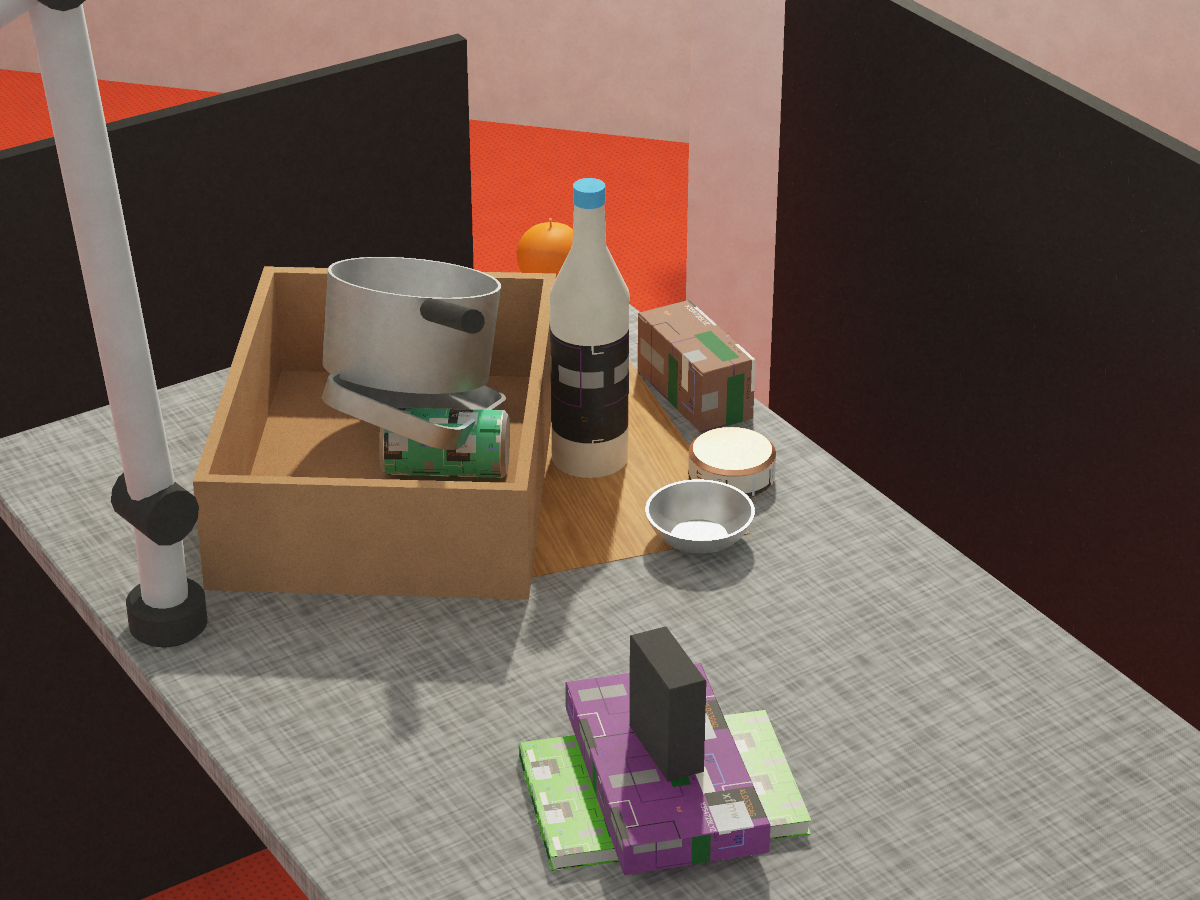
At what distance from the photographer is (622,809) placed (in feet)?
6.72

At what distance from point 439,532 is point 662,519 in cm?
23.8

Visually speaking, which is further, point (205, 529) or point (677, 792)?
point (205, 529)

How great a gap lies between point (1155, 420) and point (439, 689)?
0.81m

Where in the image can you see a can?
(733, 459)

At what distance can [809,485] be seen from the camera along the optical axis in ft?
8.28

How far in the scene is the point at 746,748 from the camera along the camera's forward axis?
85.07 inches

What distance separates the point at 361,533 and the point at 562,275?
320 mm

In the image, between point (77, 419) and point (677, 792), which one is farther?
point (77, 419)

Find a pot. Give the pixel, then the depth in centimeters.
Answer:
[410, 326], 245.4 centimeters

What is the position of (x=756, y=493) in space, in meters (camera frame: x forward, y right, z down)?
(2.499, 0.152, 0.042)

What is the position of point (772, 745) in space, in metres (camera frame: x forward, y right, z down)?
(2.164, 0.145, 0.248)

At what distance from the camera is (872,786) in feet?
7.03

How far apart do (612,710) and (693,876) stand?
172 millimetres

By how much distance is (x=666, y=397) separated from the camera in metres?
2.65

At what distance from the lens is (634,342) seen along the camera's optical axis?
275.6 centimetres

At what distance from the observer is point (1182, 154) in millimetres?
2443

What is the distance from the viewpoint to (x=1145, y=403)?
2.60 metres

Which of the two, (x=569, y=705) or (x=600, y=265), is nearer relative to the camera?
(x=569, y=705)
